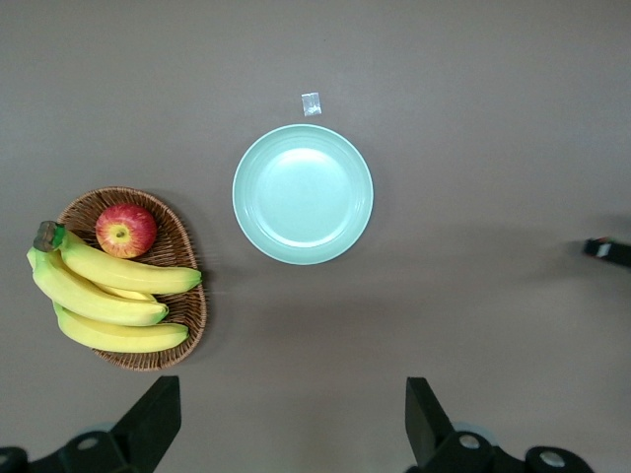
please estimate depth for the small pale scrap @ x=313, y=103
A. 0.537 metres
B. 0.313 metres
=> A
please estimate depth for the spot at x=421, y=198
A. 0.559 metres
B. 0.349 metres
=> A
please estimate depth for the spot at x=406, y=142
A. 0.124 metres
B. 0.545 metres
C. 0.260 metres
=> B
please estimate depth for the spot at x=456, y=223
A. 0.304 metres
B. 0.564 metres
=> B
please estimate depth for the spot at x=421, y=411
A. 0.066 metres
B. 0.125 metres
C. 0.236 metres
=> B
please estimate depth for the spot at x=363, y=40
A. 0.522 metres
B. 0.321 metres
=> A
